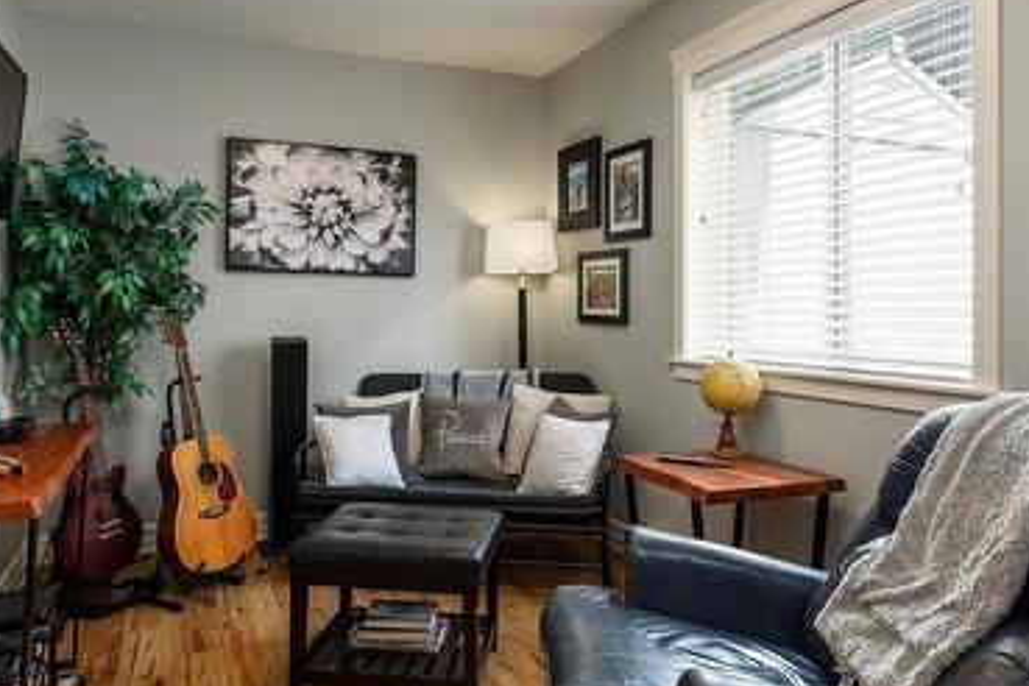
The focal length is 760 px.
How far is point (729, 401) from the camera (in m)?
2.733
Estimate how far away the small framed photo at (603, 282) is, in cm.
378.1
